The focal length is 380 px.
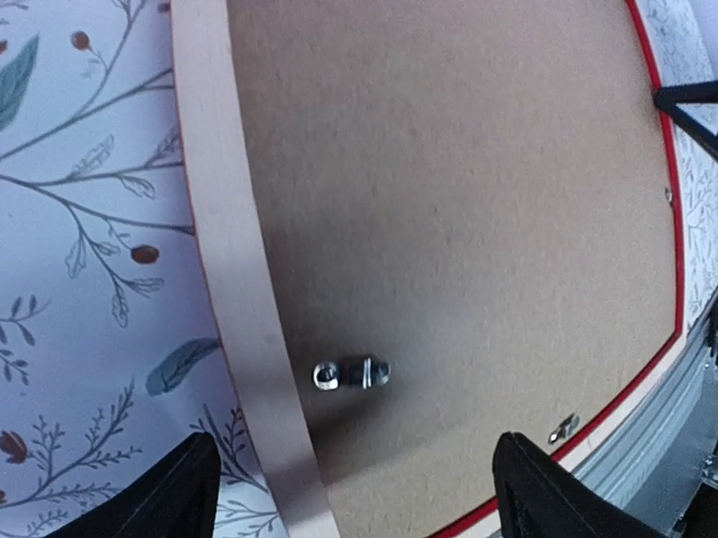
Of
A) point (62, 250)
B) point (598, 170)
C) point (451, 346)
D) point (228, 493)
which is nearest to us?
point (62, 250)

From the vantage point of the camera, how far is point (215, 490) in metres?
0.09

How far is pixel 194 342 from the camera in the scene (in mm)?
104

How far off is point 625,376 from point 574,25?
22.4cm

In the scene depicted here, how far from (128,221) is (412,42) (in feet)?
0.37

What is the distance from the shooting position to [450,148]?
0.435 feet

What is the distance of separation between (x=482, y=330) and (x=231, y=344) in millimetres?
96

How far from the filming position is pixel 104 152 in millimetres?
90

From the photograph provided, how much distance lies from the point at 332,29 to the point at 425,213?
71mm

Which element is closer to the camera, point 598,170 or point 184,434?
point 184,434

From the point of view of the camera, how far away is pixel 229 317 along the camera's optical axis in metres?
0.09

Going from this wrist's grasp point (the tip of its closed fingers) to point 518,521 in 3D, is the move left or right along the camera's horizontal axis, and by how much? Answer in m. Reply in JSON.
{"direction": "right", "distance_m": 0.041}

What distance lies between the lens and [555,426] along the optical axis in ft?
0.56

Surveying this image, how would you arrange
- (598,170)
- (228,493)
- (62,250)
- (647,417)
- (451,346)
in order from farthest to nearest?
1. (647,417)
2. (598,170)
3. (451,346)
4. (228,493)
5. (62,250)

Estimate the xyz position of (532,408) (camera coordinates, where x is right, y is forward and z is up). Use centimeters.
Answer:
(8.5, 16.1, -6.9)

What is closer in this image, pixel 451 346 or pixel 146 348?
pixel 146 348

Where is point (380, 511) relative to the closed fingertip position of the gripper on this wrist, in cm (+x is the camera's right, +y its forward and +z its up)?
(1.0, 3.5, -4.6)

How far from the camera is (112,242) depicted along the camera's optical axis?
0.09 m

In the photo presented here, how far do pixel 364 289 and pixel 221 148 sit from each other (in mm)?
61

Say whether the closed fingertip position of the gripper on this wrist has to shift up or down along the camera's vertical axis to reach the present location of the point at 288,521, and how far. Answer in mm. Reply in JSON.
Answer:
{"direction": "down", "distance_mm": 32}

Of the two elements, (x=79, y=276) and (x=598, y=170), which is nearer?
(x=79, y=276)

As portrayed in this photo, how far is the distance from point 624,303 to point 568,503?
0.19 meters

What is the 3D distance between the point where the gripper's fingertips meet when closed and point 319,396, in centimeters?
2.7

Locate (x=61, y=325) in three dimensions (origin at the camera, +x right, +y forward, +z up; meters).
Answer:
(-0.084, 0.086, -0.018)

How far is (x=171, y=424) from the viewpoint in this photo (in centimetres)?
10.1

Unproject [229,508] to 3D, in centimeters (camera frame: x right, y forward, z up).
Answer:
(-4.4, 10.9, -8.4)

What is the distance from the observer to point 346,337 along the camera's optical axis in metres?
0.12
